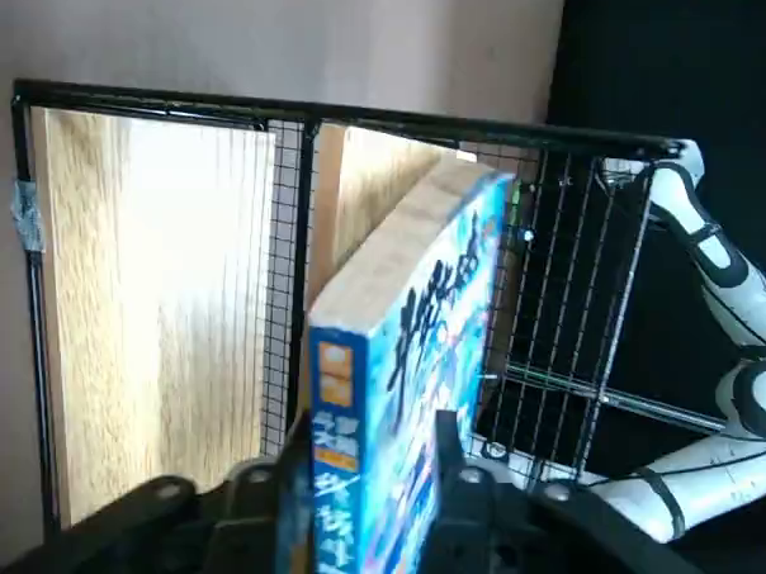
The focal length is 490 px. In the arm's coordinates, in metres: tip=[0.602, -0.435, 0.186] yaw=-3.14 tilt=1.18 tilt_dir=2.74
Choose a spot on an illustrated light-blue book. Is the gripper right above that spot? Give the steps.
Illustrated light-blue book: pixel (430, 335)
Where the gripper would land: (28, 310)
Offset right in the image ≈ 0.016 m
Offset up in the image ≈ 0.031 m (measured in the arm's xy plane; from this camera angle, the point appears below the landing spot)
Image right, in the arm's axes = (cos(yaw), sin(yaw)) = (cos(-3.14), sin(-3.14)) = (-1.000, -0.002)
Image up, in the arm's axes = (-sin(yaw), cos(yaw)) = (0.002, -1.000)
Move = offset right × image right + offset up × image up = 0.016 × (-1.000, -0.002) + 0.031 × (0.002, -1.000) = (-0.016, -0.031) m
New position = tip + move = (0.602, -0.435) + (-0.016, -0.031) = (0.586, -0.466) m
Distance to move = √((-0.016)² + (-0.031)²) = 0.035 m
Lined up (within 0.02 m)? 0.035 ≥ 0.02, so no
